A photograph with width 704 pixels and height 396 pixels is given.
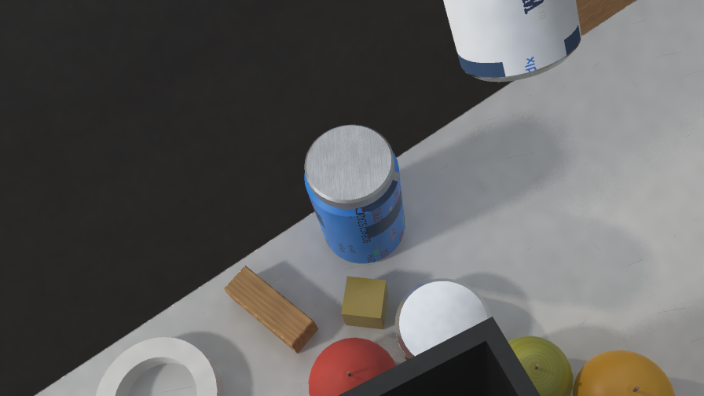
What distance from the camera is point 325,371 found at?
56.1 cm

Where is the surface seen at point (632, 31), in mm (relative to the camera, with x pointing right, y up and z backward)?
(308, 183, -757)

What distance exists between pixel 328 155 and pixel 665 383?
0.319 metres

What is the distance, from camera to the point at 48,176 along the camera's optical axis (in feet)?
2.652

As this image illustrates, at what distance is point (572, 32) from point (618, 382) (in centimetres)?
30.0

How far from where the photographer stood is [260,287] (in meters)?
0.640

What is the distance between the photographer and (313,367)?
57.6cm

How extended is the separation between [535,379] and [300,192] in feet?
2.281

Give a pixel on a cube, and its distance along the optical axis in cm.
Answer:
(364, 302), 61.6 cm

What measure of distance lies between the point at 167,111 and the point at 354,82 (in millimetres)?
304

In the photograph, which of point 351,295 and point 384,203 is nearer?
point 384,203

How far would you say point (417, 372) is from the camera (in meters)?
0.401

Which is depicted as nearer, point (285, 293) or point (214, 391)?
point (214, 391)

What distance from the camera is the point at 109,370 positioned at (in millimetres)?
627

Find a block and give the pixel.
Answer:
(271,309)

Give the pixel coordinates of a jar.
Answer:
(356,192)

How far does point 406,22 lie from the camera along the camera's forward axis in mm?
995

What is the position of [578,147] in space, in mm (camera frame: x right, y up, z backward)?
(231, 52, -701)

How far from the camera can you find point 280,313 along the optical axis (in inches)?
24.65

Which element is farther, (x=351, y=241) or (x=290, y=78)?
(x=290, y=78)
